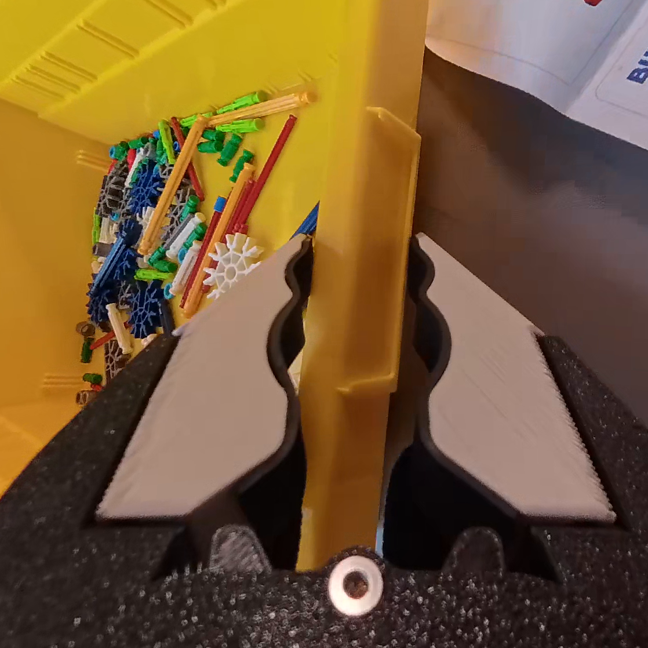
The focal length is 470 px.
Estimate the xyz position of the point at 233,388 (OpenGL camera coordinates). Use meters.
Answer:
(-0.015, -0.011, -0.085)

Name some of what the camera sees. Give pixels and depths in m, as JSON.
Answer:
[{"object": "white snowflake connector", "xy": [232, 262], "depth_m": 0.218}, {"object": "yellow bin", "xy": [368, 335], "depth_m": 0.130}]

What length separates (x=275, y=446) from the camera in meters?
0.074

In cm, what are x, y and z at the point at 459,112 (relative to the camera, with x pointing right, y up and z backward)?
(5.0, 7.6, -15.8)

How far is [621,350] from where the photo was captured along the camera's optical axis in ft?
0.394

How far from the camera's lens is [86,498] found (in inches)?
2.76

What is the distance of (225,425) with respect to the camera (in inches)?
3.10

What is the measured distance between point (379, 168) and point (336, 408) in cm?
6.7

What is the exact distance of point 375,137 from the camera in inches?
4.98

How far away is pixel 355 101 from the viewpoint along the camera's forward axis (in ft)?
0.410

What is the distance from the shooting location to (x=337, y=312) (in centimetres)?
12.5

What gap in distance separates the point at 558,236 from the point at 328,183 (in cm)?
7.0

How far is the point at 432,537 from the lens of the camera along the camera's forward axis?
0.505 ft
